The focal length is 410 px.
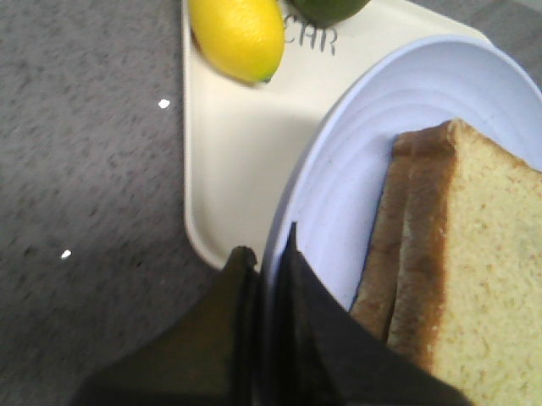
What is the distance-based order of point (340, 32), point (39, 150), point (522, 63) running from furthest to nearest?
point (522, 63), point (340, 32), point (39, 150)

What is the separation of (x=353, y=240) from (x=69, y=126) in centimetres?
16.8

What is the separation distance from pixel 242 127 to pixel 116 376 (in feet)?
0.807

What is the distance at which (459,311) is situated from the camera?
163 mm

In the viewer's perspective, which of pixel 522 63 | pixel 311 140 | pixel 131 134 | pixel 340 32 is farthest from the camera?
pixel 522 63

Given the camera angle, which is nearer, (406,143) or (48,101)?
(406,143)

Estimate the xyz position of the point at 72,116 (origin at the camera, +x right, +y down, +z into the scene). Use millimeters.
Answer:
(-114, -39, 238)

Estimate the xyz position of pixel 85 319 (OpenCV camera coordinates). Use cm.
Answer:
(-9.0, 6.6, 20.3)

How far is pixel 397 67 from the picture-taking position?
6.76 inches

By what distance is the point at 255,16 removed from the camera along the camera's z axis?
0.869 feet

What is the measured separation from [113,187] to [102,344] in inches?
3.25

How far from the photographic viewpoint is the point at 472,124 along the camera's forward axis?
0.223m

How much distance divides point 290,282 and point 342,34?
0.340 metres

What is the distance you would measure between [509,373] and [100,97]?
250mm

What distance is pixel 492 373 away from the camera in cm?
16.5

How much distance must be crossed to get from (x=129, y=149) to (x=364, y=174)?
13.8 centimetres

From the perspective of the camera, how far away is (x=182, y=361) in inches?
2.51

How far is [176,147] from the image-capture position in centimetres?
26.3

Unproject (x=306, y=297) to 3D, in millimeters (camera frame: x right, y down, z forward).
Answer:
(8, 25, 90)

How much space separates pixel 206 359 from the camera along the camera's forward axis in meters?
0.065

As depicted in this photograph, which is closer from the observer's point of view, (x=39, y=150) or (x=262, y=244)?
(x=39, y=150)

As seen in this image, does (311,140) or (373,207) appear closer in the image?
(311,140)

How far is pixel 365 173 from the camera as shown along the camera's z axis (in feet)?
0.658
